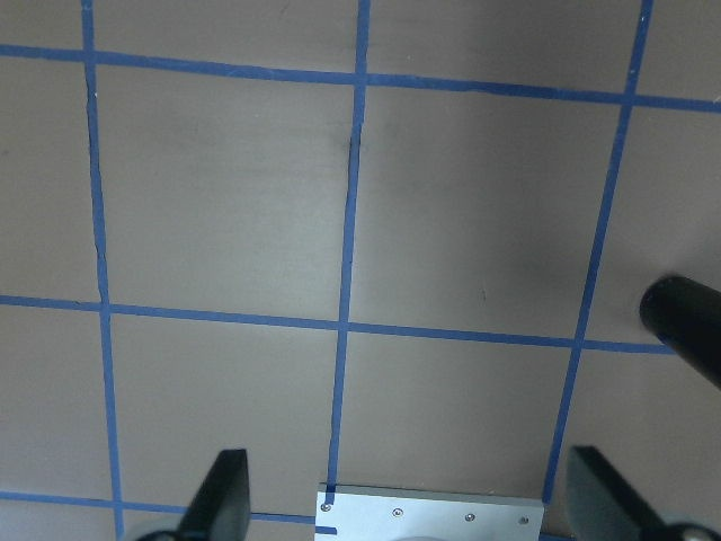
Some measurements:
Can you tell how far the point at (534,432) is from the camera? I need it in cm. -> around 56.1cm
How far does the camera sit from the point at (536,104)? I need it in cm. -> around 46.9cm
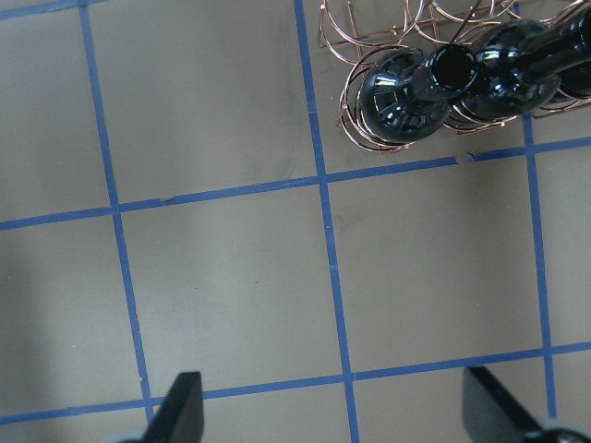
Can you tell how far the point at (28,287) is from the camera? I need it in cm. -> around 51.1cm
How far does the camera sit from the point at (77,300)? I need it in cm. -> around 51.1cm
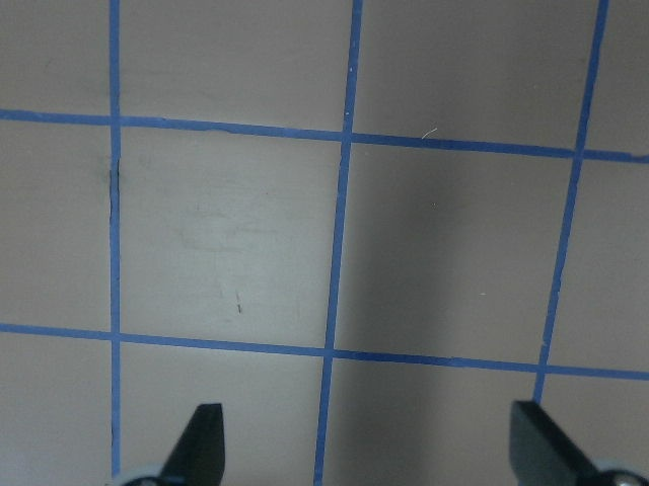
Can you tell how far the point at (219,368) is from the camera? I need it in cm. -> around 53.3cm
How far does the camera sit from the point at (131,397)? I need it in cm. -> around 54.1cm
